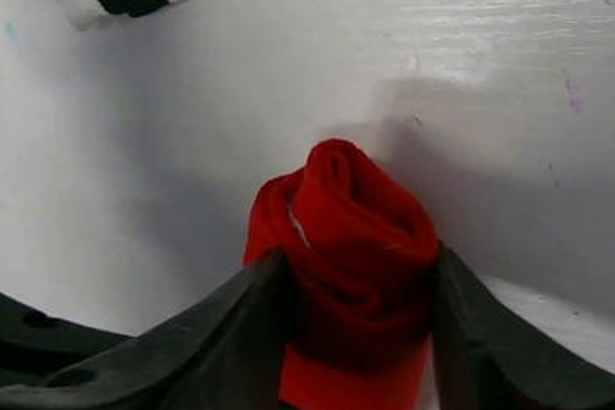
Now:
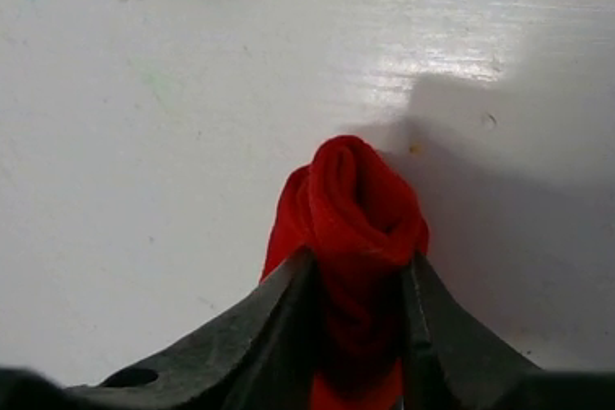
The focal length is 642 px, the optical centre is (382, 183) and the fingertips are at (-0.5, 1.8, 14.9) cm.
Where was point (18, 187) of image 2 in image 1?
[15, 218]
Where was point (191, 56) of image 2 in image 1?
[150, 80]
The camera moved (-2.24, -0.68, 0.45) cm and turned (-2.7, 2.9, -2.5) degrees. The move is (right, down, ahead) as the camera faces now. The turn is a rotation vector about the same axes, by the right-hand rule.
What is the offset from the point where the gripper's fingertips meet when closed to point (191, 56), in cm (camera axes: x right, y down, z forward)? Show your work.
In image 1: (150, 80)
Lens distortion: small
Without the rotation = (150, 80) rotated by (2.7, -2.9, 2.5) degrees = (116, 35)
Shift in x = 116 - 191 = -75 px
Pixels from centre = 116 - 382 = -266 px
Depth = (focal length * move right - pixels from centre * move ahead) / shift = (642 * (-2.24) - (-266) * 0.45) / (-75) = (-1438.08 - (-119.7)) / (-75) = -1318.38 / (-75) = 17.6 cm
Right of the camera = (x - centre x) * depth / focal length = (191 - 382) * 17.6 / 642 = -5.2 cm
Down from the camera = (y - centre y) * depth / focal length = (56 - 183) * 17.6 / 642 = -3.5 cm
From the fingertips = (right, down, depth) - fingertips = (-5.2, -3.5, 17.6) - (-0.5, 1.8, 14.9) = (-4.7, -5.3, 2.7) cm
Between the fingers? no
